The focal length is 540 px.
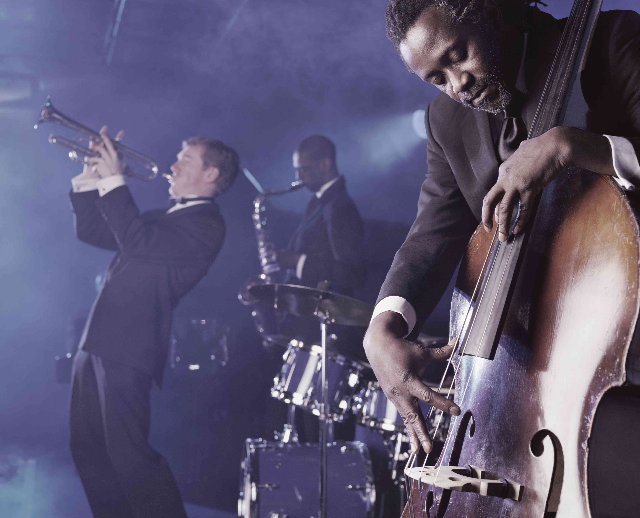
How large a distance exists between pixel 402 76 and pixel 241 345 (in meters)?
2.67

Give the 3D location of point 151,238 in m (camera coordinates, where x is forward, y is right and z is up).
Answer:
(3.94, -1.23, 0.15)

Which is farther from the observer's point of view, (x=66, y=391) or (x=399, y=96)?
(x=399, y=96)

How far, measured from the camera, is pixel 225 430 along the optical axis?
13.1ft

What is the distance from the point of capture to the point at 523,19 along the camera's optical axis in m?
1.12

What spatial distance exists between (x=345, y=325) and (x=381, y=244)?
34.4 inches

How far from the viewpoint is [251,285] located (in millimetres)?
3715

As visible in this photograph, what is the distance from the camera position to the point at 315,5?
178 inches

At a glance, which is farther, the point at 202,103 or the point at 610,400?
the point at 202,103

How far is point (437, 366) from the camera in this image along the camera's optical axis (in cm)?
301

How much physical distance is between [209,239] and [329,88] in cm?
166

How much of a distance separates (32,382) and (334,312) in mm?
2368

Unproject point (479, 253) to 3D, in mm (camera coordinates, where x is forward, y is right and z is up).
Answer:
(1002, 296, 11)

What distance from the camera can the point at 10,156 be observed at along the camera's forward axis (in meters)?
4.08

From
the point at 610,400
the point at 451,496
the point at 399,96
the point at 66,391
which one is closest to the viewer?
the point at 610,400

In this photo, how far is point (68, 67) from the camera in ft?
14.0

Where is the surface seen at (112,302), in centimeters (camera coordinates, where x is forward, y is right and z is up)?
(380, -146, -30)

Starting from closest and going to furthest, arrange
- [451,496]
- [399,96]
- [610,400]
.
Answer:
[610,400], [451,496], [399,96]

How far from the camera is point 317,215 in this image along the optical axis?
14.4 ft

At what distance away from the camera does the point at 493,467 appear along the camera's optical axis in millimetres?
786

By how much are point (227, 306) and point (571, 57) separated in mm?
3517

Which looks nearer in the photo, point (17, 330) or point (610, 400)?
point (610, 400)

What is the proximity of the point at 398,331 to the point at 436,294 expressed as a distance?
0.56 ft
